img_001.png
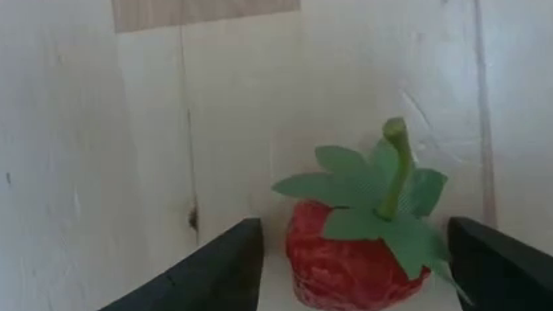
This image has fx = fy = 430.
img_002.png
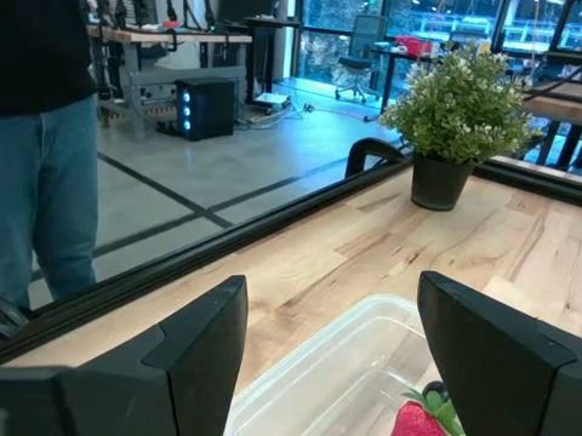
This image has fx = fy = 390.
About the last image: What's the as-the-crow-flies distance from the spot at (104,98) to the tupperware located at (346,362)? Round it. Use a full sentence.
Measured in 3D, the distance from the spot at (104,98) to the tupperware located at (346,362) is 374 centimetres.
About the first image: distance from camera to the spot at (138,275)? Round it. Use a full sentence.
The distance between the lens and the spot at (138,275) is 11 centimetres.
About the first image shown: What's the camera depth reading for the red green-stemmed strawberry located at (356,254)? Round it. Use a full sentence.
The red green-stemmed strawberry located at (356,254) has a depth from the camera of 9 centimetres.
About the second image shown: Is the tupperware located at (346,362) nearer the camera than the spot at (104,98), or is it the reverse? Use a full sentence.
Comparing the tupperware located at (346,362) and the spot at (104,98), the smaller distance from the camera belongs to the tupperware located at (346,362).
